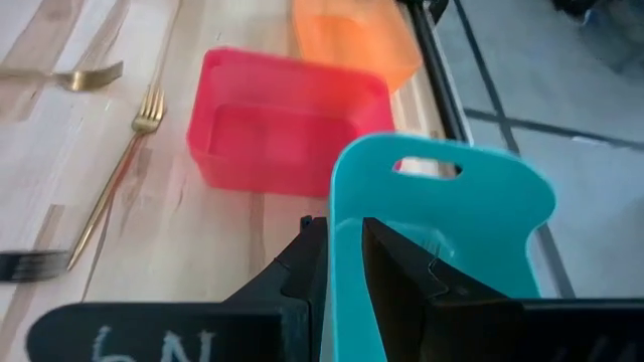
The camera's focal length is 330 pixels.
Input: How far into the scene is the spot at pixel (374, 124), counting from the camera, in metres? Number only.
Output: 0.360
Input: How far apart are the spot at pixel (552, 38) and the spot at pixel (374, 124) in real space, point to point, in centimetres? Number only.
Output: 297.3
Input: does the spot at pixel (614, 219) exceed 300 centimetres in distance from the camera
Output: no
